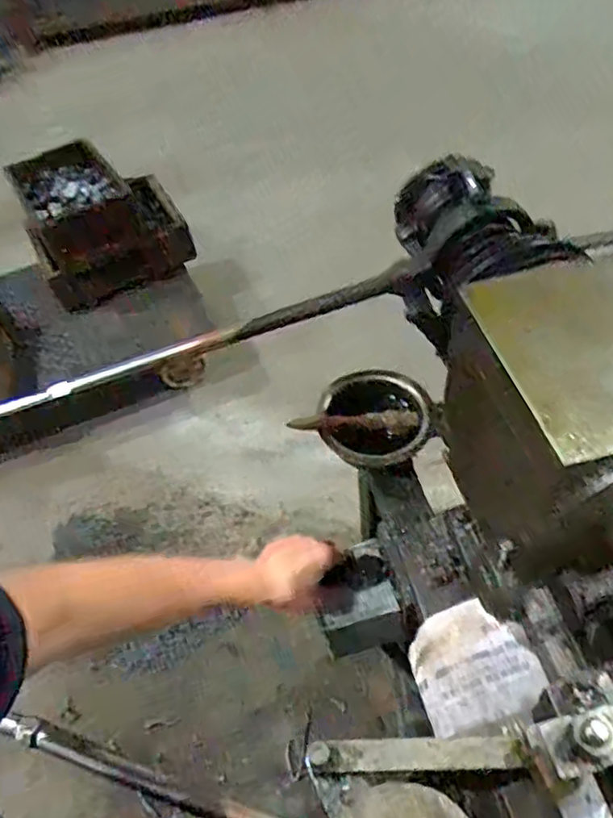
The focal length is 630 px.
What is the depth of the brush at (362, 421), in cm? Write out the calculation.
Opposite edges: (286, 422), (420, 422)
True size across the view ≈ 15.2 cm
Size in pixels = 420 − 286 = 134 px
Distance from the camera = focal length × true size ÷ size in pixels = 630 × 15.2 ÷ 134 = 71.5 cm
